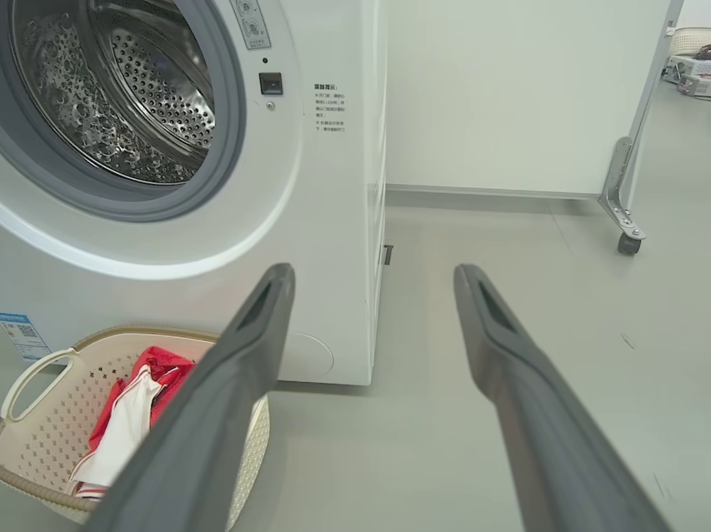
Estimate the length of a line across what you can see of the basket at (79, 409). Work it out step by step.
Real size ≈ 22.6 cm
Edges: (20, 491), (140, 327)
Apparent size = √((140 − 20)² + (491 − 327)²) = 203 px
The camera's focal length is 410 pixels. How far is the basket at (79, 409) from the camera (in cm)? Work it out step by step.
Depth = focal length × real size / apparent size = 410 × 22.6 / 203 = 45.6 cm
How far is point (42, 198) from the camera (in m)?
0.498
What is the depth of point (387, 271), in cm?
93.5
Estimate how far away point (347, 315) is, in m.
0.546
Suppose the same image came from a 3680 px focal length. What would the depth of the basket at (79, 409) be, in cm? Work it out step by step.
Depth = focal length × real size / apparent size = 3680 × 22.6 / 203 = 409.7 cm
